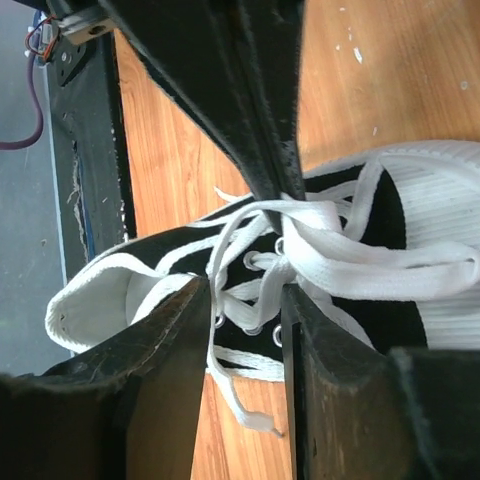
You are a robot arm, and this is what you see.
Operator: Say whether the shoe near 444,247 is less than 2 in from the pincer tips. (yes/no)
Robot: no
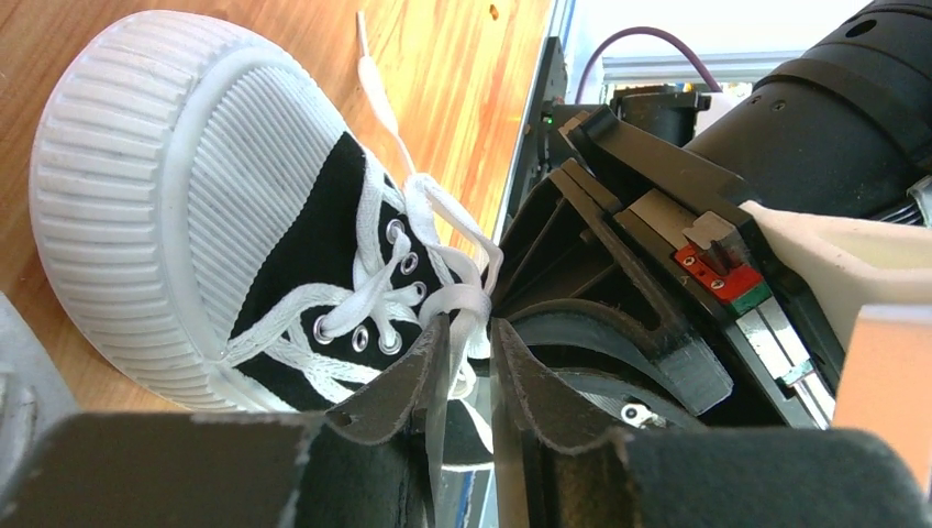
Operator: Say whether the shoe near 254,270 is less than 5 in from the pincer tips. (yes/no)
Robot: yes
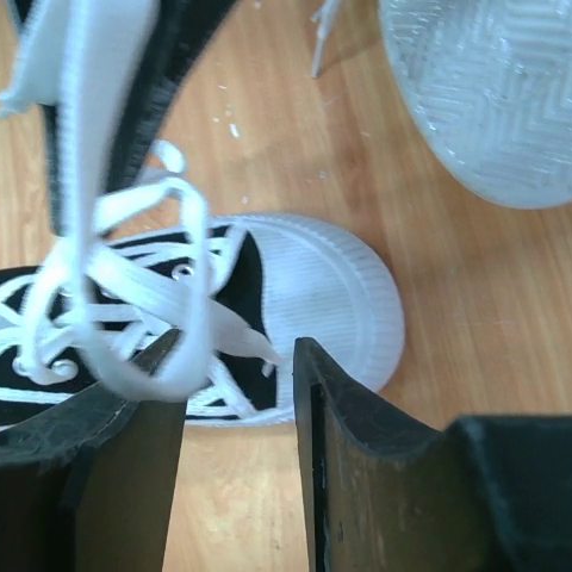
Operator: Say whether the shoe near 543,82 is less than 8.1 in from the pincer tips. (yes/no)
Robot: yes
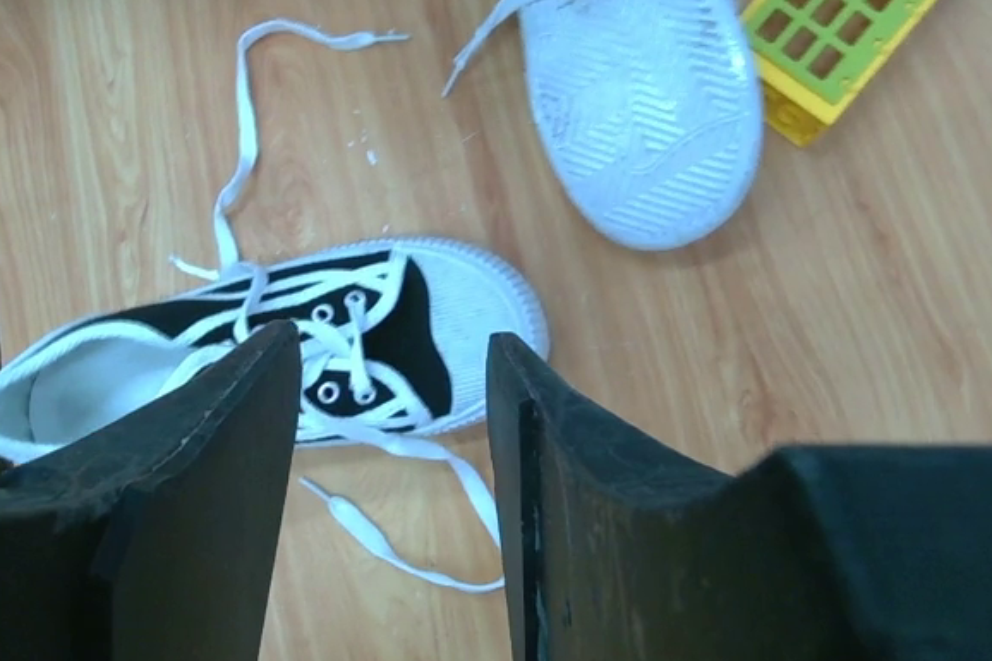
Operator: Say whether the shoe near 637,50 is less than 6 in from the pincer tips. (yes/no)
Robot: no
